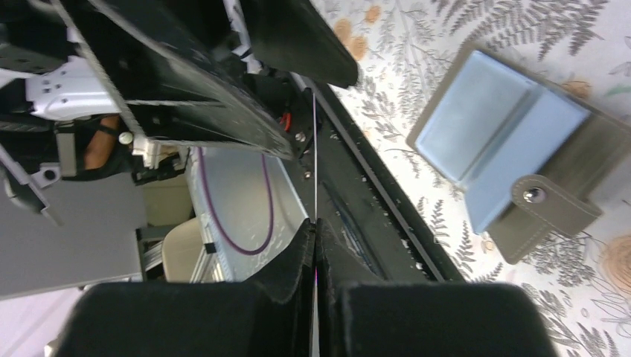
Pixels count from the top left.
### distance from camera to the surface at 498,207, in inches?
Approx. 8.0 inches

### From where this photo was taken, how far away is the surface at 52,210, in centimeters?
Approx. 58.5 centimeters

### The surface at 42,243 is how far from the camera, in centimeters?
Approx. 169.1 centimeters

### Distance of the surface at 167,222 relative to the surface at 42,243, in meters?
Approx. 0.680 meters

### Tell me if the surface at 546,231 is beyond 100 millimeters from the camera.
Yes

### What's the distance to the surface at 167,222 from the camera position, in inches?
Approx. 87.5 inches

